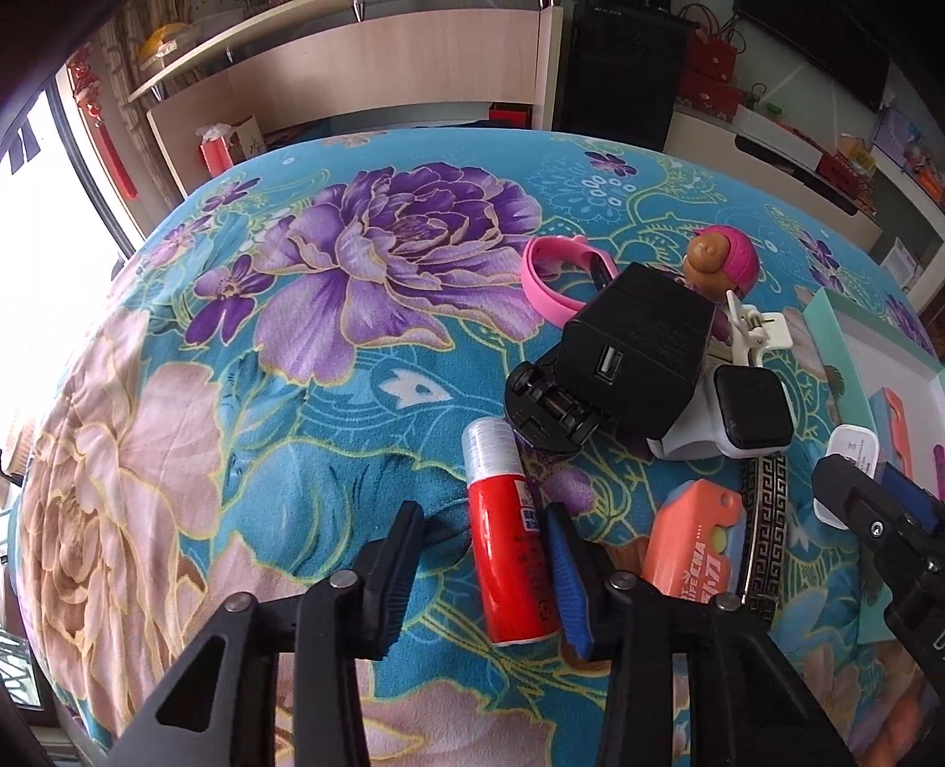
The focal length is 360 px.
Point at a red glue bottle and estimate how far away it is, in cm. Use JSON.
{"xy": [511, 554], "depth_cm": 10.0}
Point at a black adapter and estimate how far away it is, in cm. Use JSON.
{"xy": [635, 354], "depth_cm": 9.1}
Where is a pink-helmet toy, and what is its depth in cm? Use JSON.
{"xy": [723, 259], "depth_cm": 12.1}
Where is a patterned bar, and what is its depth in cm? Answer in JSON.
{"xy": [762, 519], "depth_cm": 10.7}
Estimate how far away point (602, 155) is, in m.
0.248
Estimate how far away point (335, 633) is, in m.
0.059
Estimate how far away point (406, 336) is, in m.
0.160
